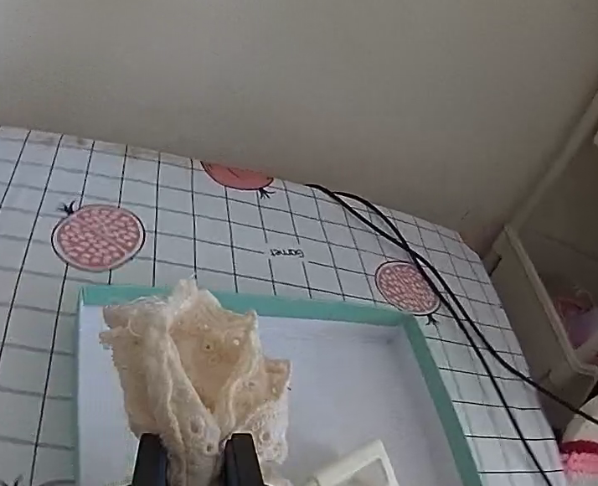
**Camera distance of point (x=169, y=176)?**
Point (x=169, y=176) sits about 41.9 centimeters away.

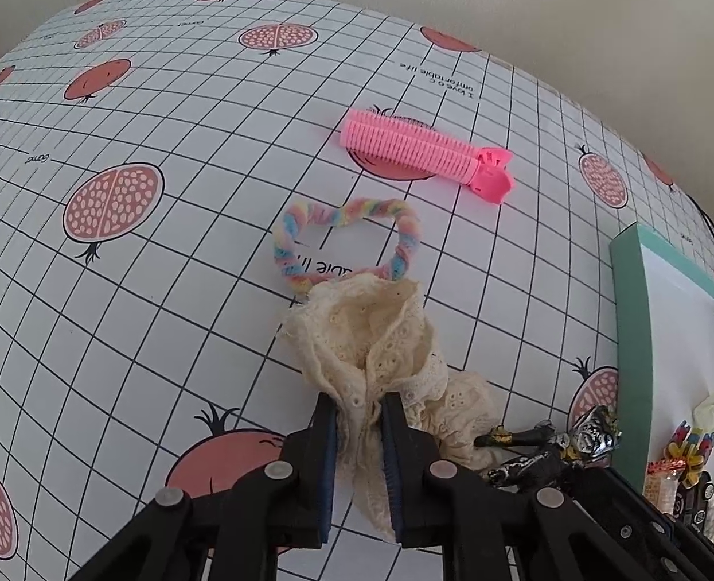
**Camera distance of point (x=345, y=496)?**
Point (x=345, y=496) sits about 13.1 centimeters away.

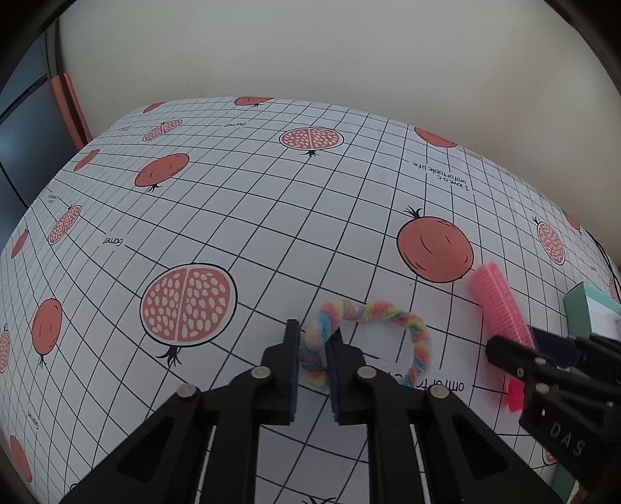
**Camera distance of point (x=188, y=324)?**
Point (x=188, y=324) sits about 13.0 centimeters away.

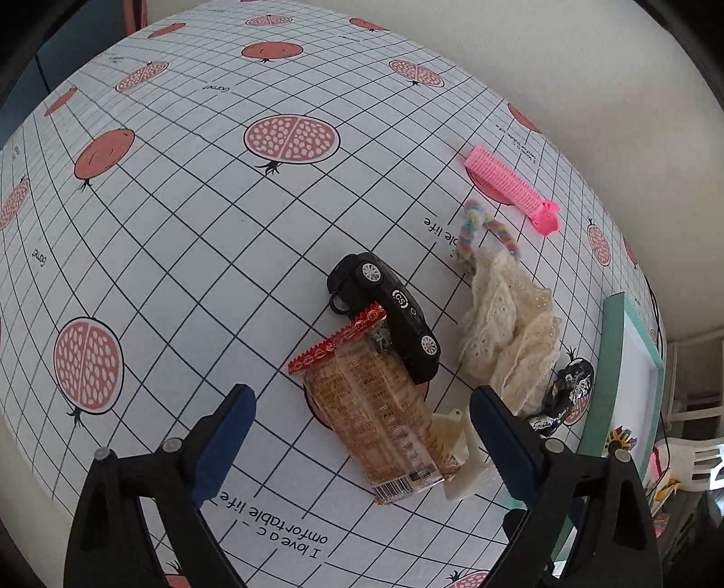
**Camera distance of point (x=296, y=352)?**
Point (x=296, y=352) sits about 14.3 centimeters away.

